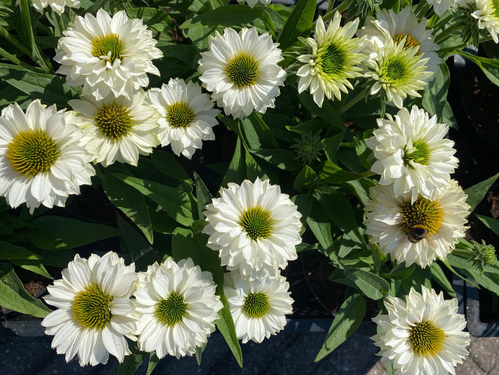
Q: the green flower center at (32, 152) how wide
Answer in mm. No need to be exact. Just the number.
A: 35
Q: Edge to edge, how wide is the green leaf at (66, 233), in mm? No need to be exact. Just the number.
A: 25
Q: Please tell me the depth of the bumblebee at (420, 233) as seen from the camera. Answer in mm. No need to be exact. Just the number.
A: 329
Q: Sanity check: how long is the bumblebee at (420, 233) really, in mm? No need to be exact. Just the number.
A: 27
Q: What distance is the green leaf at (66, 233) from the camera at, in mm? No need to be exact. Just the number.
A: 390
